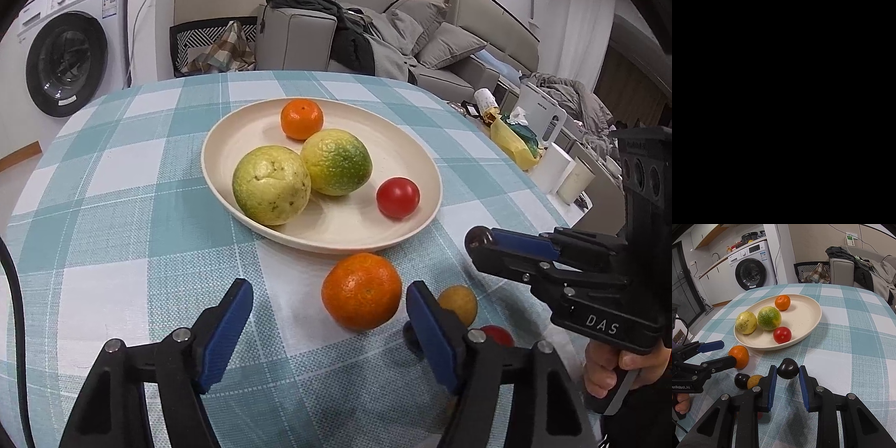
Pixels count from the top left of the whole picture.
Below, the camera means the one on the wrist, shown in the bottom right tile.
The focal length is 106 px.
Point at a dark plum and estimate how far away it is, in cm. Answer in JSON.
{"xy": [788, 368], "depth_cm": 11.8}
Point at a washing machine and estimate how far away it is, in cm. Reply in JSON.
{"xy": [751, 274], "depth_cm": 120.9}
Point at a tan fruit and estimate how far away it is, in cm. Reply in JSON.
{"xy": [755, 381], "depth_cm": 12.5}
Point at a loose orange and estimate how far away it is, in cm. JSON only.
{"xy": [740, 356], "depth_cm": 15.3}
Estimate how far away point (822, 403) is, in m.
0.063
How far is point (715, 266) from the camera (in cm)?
108.9
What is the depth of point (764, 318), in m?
0.187
